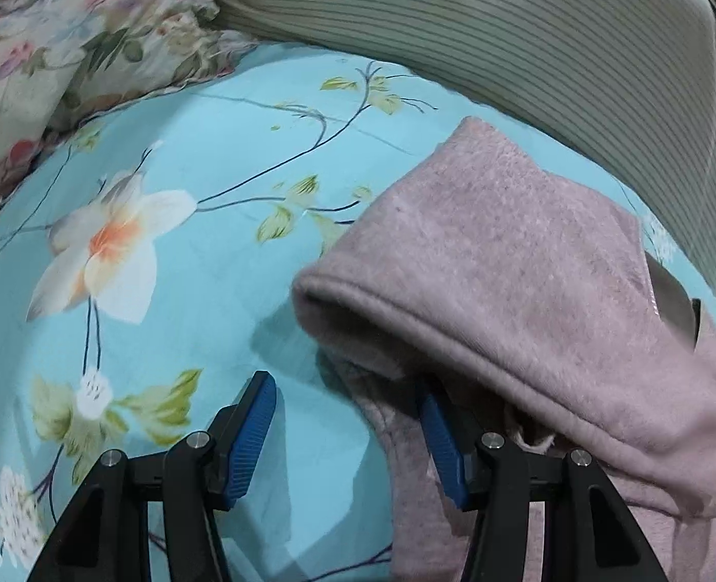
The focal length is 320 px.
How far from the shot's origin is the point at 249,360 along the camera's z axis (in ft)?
0.380

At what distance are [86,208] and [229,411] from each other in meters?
0.162

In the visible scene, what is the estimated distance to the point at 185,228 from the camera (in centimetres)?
14.0

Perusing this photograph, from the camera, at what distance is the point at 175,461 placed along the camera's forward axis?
2.41 inches

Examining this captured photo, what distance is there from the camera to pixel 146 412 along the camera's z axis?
0.315 ft

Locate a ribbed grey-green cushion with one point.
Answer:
(507, 40)

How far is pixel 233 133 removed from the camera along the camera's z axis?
0.180 m

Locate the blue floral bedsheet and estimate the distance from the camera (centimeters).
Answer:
[210, 301], 12.4 centimeters

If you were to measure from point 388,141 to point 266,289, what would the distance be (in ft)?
0.430

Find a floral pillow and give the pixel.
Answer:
[46,55]

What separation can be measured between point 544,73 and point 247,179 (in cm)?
31.1

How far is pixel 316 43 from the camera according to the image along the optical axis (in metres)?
0.265

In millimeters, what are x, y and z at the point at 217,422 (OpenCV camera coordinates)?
(-41, 39, 81)

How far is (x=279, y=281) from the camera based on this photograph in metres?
0.134

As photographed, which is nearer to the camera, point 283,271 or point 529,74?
point 283,271

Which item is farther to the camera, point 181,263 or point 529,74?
point 529,74

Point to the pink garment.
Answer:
[497, 260]

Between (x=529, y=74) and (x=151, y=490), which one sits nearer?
(x=151, y=490)

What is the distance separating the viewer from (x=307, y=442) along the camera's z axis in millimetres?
105

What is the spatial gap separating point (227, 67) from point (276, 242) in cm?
24.2

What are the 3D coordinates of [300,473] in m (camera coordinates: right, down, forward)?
(-0.021, 0.066, 0.099)
